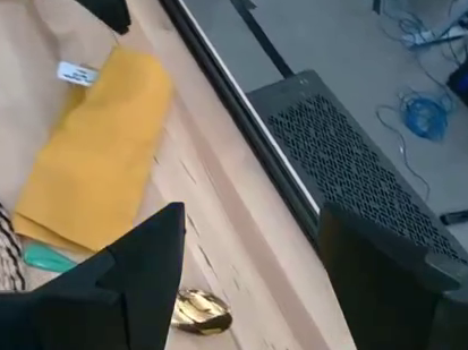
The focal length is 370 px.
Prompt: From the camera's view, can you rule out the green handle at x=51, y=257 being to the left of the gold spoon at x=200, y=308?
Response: no

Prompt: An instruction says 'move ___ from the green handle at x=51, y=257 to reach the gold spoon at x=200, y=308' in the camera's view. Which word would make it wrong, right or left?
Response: left

